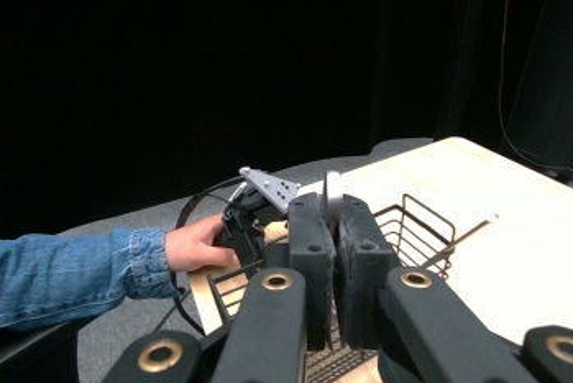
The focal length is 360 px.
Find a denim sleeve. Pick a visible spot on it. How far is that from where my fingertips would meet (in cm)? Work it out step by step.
Where the fingertips would meet: pixel (323, 217), depth ≈ 11.2 cm
Denim sleeve: pixel (28, 283), depth ≈ 39.7 cm
Forward = object depth - fingertip depth = 39.7 - 11.2 = 28.5 cm
Right of the fingertips ≈ -30.7 cm
Down from the fingertips ≈ 9.1 cm
Total distance = √(forward² + right² + down²) = √(28.5² + (-30.7)² + 9.1²) = 42.9 cm
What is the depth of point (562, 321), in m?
0.38
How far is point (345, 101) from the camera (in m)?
1.54
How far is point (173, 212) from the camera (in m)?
1.55
